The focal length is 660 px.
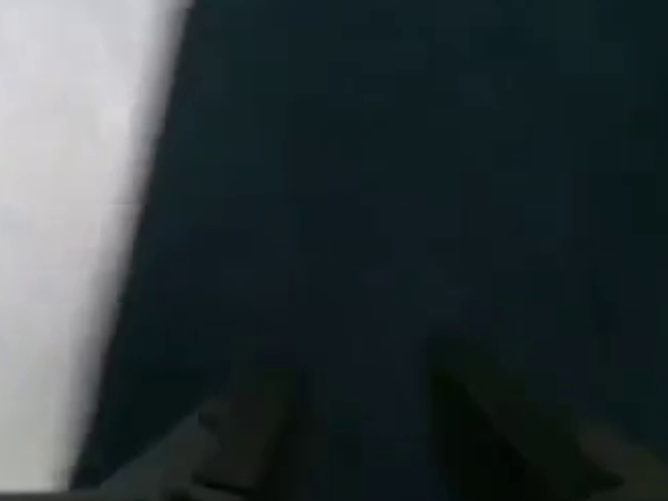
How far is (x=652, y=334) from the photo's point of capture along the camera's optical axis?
0.714ft

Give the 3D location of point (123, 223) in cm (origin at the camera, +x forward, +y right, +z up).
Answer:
(20.9, -6.7, 0.8)

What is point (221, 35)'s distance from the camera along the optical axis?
0.721 feet

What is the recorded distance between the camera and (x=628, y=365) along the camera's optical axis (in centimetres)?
21.5

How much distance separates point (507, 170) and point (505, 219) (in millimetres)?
17

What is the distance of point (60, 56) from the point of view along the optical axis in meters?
0.217

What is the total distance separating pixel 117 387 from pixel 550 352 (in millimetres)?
136

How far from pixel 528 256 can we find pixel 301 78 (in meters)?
0.094

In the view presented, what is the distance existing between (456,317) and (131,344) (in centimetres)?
10.2

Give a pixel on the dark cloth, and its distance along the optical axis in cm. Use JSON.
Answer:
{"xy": [564, 121], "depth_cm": 22.6}

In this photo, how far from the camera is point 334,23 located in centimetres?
22.4

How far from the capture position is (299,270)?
0.687ft

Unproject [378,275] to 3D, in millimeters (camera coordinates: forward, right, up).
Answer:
(211, 14, -8)

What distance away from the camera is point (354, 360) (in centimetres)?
20.6

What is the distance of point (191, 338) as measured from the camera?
204 mm
